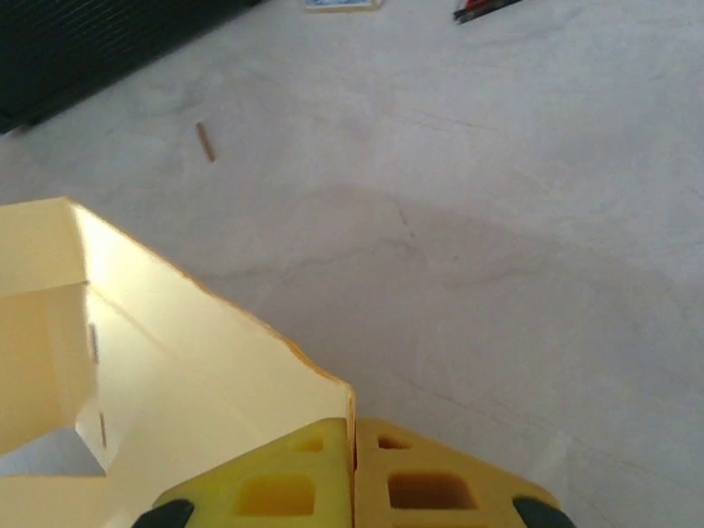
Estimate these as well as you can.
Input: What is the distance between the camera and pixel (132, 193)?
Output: It's 0.335 metres away.
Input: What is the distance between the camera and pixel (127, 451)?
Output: It's 0.183 metres away.
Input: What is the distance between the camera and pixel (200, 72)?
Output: It's 0.357 metres away.
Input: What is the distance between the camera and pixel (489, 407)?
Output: It's 0.196 metres away.
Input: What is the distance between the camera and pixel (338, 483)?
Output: It's 0.067 metres away.
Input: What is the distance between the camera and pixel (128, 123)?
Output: It's 0.369 metres away.
